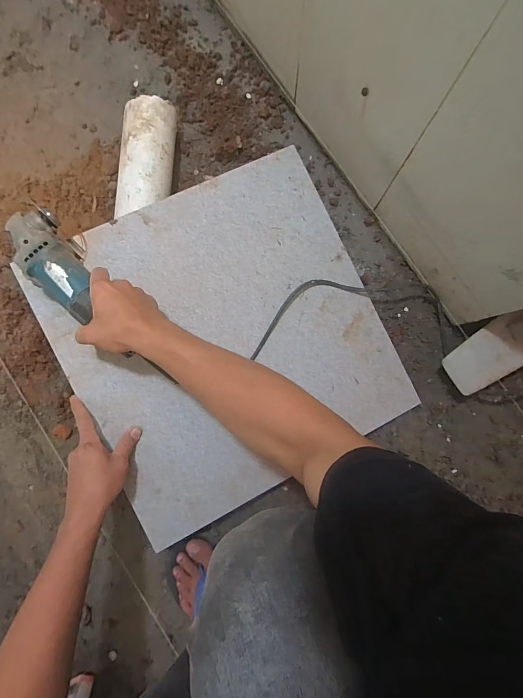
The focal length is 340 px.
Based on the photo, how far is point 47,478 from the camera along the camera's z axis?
2.030 ft

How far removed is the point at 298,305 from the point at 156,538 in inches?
17.00

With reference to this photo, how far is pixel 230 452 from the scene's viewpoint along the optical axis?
1.797 ft

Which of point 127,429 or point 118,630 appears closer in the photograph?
point 127,429

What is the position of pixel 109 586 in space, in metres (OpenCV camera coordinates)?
(-0.275, 0.428, 0.613)

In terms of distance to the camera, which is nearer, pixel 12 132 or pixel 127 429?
pixel 127 429

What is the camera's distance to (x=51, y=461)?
2.030ft

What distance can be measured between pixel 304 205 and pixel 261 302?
185 mm

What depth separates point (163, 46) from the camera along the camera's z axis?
65.9 centimetres

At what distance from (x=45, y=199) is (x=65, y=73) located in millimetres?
263

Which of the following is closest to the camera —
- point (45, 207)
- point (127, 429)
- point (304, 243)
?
point (127, 429)

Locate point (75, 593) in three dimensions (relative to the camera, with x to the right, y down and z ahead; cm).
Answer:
(-20.4, 26.8, 37.1)

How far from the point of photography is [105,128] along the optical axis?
652mm

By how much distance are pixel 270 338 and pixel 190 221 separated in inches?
9.15

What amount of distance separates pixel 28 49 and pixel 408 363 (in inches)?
37.95

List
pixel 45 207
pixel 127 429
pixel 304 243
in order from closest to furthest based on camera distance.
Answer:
pixel 127 429, pixel 304 243, pixel 45 207

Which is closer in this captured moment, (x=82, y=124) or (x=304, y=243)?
(x=304, y=243)

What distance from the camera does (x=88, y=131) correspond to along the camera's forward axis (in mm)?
652

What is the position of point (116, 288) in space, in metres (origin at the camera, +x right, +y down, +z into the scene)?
(-0.186, -0.078, 0.429)

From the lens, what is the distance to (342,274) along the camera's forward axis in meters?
0.58

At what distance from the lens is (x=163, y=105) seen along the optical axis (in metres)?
0.57

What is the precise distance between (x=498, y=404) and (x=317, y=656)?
0.56 meters

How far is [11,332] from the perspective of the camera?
635mm
